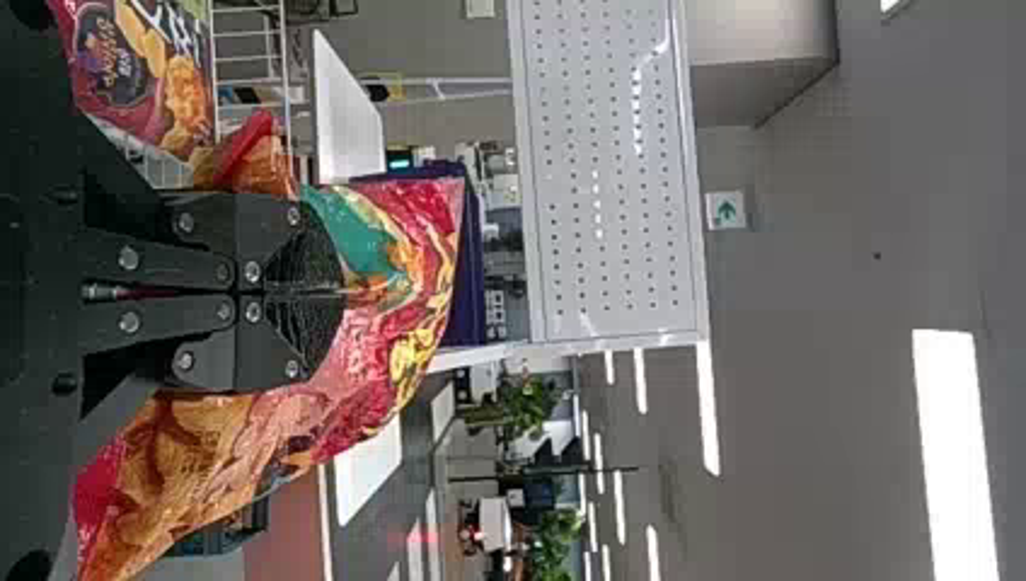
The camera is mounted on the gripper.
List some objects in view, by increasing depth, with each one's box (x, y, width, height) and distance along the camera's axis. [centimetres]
1. white perforated metal panel: [511, 0, 196, 341]; 56.6 cm
2. ceiling light: [912, 329, 87, 252]; 175.7 cm

